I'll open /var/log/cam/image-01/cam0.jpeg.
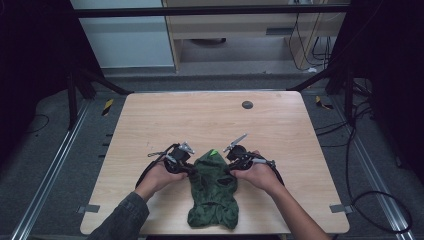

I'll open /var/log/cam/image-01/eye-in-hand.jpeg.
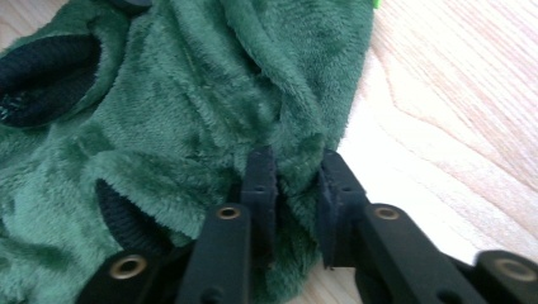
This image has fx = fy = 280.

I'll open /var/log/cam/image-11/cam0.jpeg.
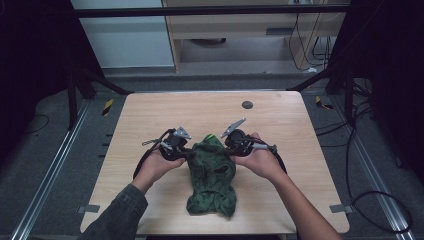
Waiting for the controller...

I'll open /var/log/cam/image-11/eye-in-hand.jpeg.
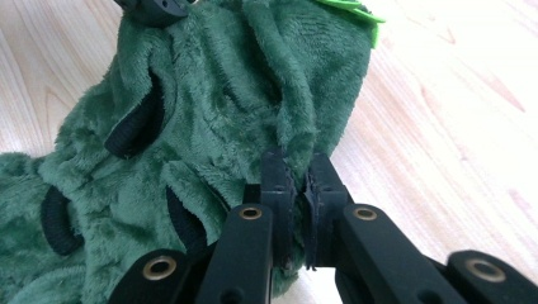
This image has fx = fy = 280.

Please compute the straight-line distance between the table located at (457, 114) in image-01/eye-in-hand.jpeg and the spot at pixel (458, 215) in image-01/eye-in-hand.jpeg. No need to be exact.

approx 0.04 m

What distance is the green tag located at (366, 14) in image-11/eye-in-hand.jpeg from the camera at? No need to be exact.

The depth is 0.11 m.

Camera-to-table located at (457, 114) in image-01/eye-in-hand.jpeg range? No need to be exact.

The depth is 0.11 m.

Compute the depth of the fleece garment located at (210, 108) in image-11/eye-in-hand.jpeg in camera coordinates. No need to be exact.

I'd say 0.11 m.

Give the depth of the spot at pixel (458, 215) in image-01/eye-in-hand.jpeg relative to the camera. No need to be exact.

Close to 0.10 m.

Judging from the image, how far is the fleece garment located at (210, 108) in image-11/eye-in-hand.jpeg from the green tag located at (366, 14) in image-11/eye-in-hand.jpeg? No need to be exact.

Best guess: 0.08 m.

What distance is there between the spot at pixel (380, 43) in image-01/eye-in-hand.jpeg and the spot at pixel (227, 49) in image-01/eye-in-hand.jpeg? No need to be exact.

Roughly 0.07 m.

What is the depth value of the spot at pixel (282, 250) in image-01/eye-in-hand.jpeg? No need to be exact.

0.08 m.

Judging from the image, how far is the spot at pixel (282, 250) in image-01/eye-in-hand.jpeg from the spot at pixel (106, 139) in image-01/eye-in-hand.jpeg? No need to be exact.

Best guess: 0.07 m.

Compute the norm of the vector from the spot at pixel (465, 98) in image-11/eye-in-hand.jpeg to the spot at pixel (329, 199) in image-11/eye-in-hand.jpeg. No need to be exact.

Around 0.19 m, point to point.

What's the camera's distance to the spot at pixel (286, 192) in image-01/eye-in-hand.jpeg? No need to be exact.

The depth is 0.09 m.

